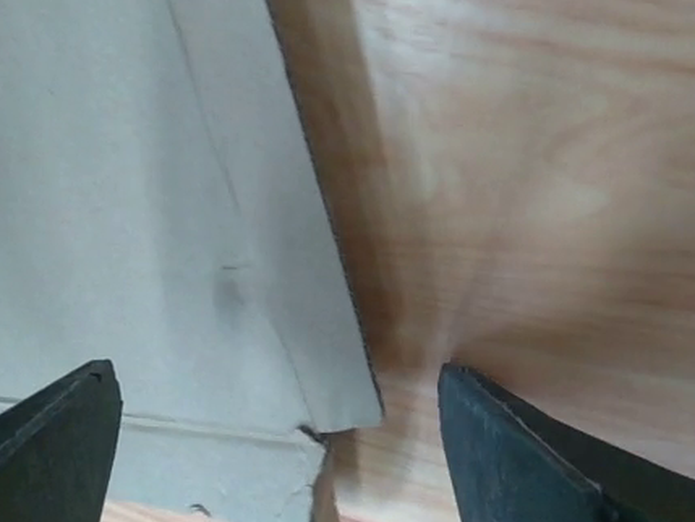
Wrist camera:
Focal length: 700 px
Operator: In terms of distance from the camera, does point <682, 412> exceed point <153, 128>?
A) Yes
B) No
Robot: B)
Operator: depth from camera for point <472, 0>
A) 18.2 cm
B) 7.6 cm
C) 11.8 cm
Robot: C)
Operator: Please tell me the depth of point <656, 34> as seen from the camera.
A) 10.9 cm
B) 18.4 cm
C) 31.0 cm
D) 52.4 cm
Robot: A)
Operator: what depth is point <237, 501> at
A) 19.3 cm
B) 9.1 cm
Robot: A)
